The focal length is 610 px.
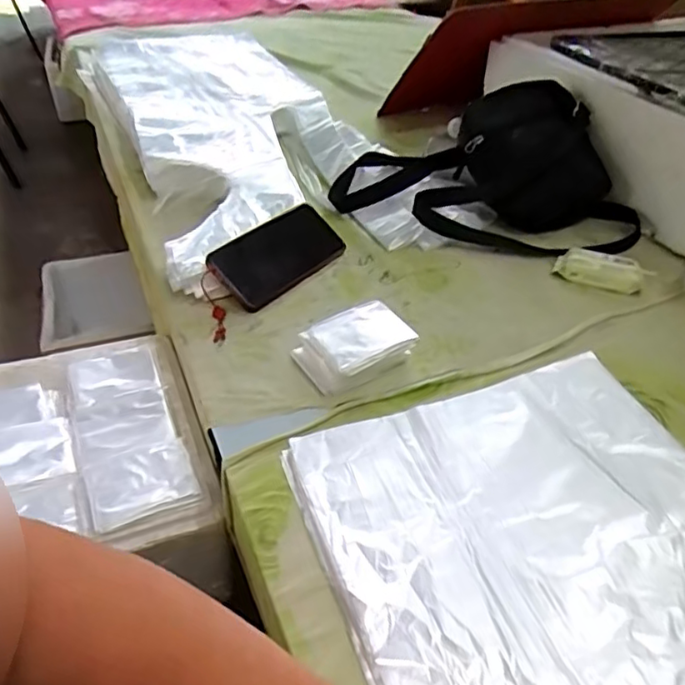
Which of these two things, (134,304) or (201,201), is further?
(134,304)

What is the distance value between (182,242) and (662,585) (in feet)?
1.823

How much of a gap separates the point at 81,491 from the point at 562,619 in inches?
15.67

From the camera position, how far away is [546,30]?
89.8 centimetres

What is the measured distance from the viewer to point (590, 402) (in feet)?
1.767

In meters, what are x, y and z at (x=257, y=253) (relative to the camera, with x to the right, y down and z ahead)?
(-0.096, -0.100, 0.692)

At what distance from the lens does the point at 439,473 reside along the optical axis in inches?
19.05

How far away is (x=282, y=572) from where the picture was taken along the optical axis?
0.425 metres

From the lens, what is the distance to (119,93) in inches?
43.69

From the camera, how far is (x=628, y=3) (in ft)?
2.943

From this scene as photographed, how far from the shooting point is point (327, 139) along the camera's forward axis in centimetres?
92.7

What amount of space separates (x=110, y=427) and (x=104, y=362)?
0.286 feet

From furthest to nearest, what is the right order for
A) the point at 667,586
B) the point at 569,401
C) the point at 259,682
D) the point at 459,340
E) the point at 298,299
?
the point at 298,299 → the point at 459,340 → the point at 569,401 → the point at 667,586 → the point at 259,682

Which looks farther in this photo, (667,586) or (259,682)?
(667,586)

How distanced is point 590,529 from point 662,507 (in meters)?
0.064

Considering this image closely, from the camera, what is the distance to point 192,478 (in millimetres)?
533

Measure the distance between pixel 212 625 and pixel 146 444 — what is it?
0.289 metres

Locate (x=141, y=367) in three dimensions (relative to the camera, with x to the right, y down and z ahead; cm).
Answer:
(-20.5, 2.5, 62.7)

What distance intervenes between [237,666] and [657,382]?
1.500 feet

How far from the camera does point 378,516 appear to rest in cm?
45.3

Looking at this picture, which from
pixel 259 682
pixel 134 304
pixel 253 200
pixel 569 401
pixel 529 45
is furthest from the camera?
pixel 134 304

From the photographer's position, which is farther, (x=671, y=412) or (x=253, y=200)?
(x=253, y=200)

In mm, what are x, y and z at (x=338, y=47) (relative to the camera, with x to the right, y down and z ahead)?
(-8, -661, 1380)
